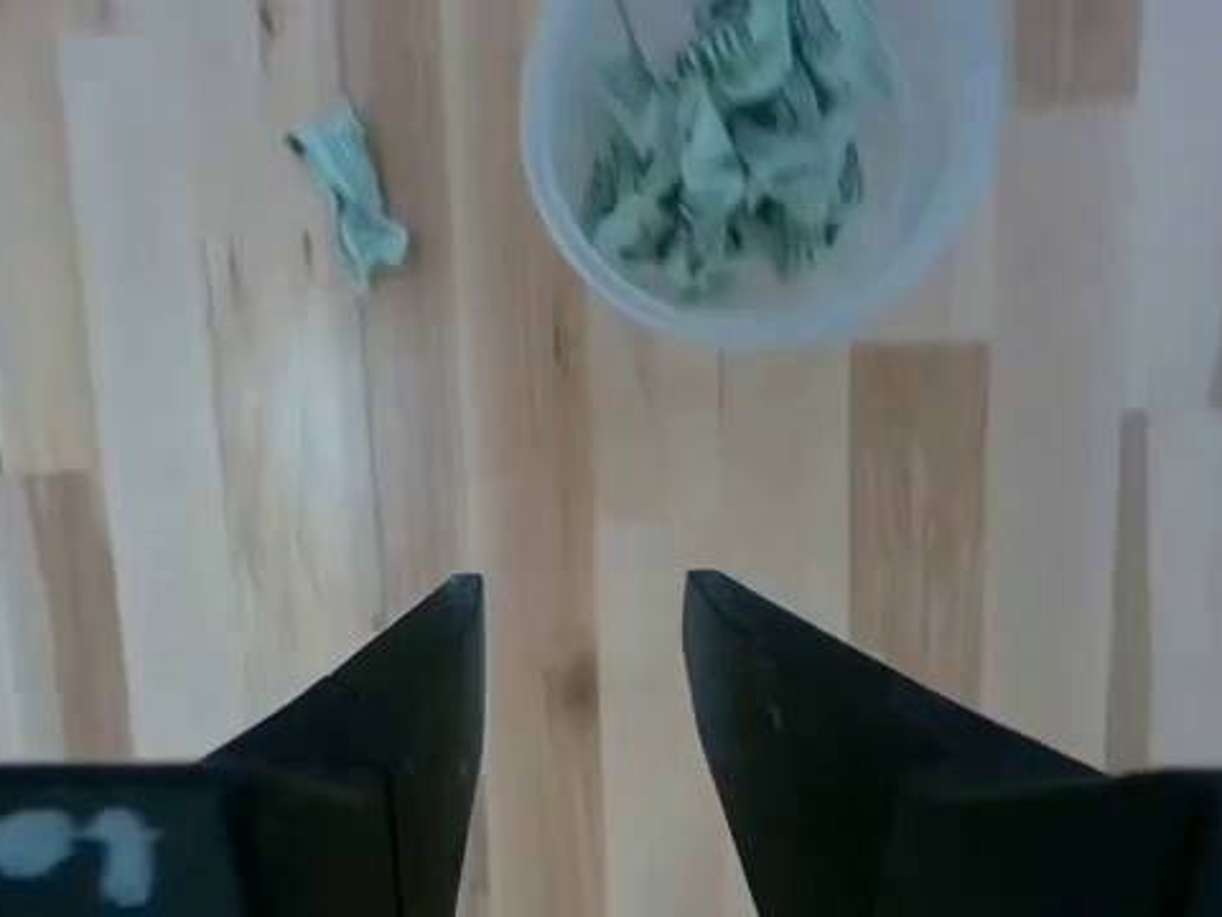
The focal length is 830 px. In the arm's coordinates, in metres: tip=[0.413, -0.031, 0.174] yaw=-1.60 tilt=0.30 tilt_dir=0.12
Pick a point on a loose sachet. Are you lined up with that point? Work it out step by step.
Loose sachet: pixel (350, 184)
Going straight down, the gripper lands at: (572, 496)
Error right in the picture ≈ -0.072 m
Error up in the picture ≈ 0.104 m
Picture right, in the arm's axes = (cos(yaw), sin(yaw)) = (cos(-1.60), sin(-1.60)) = (-0.029, -1.000)
Picture up, in the arm's axes = (-sin(yaw), cos(yaw)) = (1.000, -0.029)
Move = error right * picture right + error up * picture up = -0.072 * (-0.029, -1.000) + 0.104 * (1.000, -0.029) = (0.106, 0.069) m
New position = tip + move = (0.413, -0.031) + (0.106, 0.069) = (0.519, 0.038) m
Distance to move = sqrt(0.106^2 + 0.069^2) = 0.126 m
Lined up (within 0.02 m)? 0.126 >= 0.02, so no
